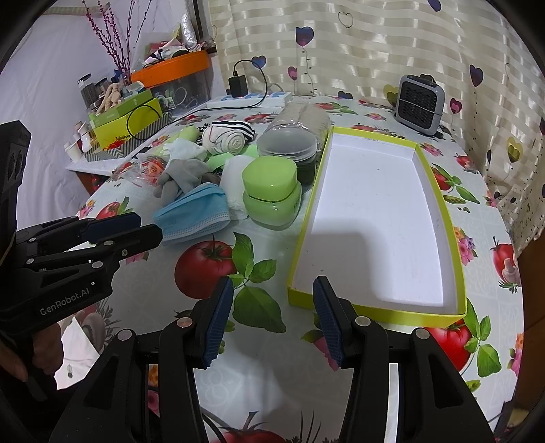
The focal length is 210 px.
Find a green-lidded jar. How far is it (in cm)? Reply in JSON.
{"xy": [271, 197], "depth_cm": 18.4}
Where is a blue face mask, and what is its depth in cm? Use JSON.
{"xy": [201, 213], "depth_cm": 20.9}
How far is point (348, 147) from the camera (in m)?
0.312
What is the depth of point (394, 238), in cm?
19.3
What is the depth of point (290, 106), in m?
0.304
